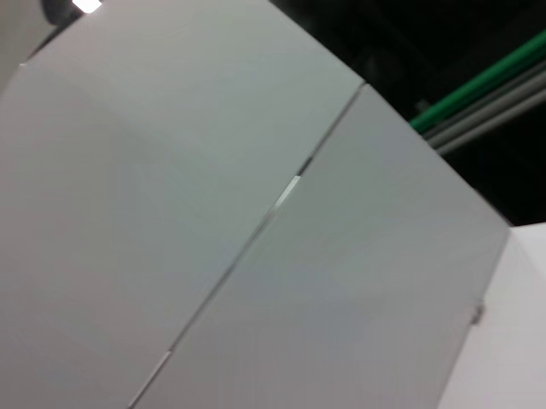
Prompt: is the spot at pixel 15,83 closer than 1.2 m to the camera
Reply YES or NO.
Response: YES.

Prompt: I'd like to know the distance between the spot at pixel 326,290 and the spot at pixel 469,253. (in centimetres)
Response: 28 cm.

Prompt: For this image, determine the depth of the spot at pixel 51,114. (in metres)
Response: 0.67 m.

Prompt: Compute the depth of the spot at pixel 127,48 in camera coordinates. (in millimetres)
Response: 726 mm.

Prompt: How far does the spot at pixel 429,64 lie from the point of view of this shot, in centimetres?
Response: 237 cm.

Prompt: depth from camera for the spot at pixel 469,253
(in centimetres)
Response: 88 cm.

